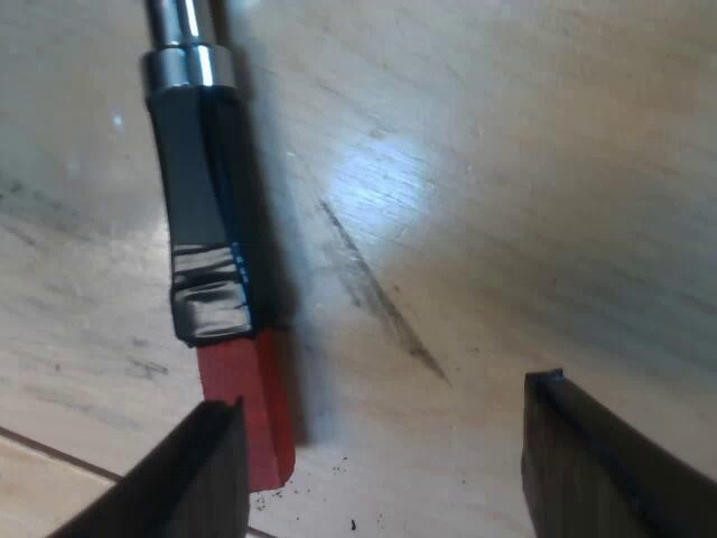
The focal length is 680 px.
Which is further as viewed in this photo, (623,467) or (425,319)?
(425,319)

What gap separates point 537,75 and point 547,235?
0.05 meters

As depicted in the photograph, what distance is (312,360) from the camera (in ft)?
0.73

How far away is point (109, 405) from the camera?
23.7cm

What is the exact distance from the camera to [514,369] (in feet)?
0.70

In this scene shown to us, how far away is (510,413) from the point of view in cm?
21.6

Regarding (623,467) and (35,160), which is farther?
(35,160)

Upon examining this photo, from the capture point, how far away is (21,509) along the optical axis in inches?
9.83

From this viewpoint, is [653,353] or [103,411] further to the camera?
[103,411]

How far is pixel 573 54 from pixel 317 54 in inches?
2.90

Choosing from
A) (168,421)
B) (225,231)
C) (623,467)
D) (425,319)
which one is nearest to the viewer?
(623,467)

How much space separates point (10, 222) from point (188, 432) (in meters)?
0.16

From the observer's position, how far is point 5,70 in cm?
22.1

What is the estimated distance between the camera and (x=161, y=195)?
220 millimetres

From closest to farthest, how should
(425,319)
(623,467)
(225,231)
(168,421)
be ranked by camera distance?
(623,467) → (225,231) → (425,319) → (168,421)

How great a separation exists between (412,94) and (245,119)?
0.170ft

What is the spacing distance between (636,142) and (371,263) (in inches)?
3.33

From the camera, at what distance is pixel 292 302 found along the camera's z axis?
0.22 metres

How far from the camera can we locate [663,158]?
19.5 cm

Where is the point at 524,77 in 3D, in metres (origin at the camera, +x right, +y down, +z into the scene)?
(0.045, -0.058, 0.197)

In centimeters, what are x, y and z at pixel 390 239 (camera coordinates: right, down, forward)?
(0.7, -1.3, 21.2)

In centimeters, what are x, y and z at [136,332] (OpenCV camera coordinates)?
(-7.8, 1.7, 23.1)

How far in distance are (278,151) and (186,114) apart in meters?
0.03
